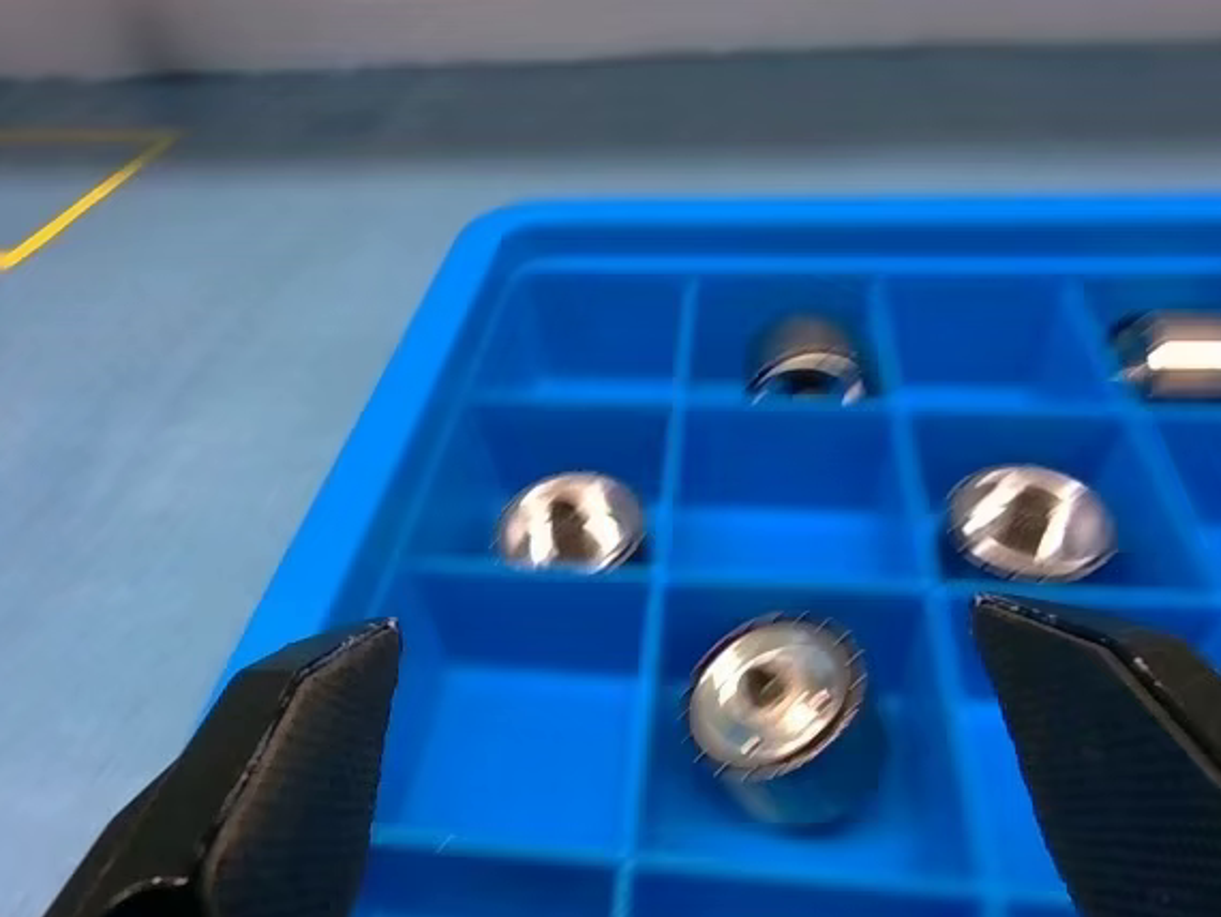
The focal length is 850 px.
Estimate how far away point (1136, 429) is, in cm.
20.6
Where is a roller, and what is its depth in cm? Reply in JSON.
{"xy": [776, 710], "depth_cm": 16.8}
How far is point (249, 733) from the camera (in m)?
0.07
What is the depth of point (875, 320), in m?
0.25
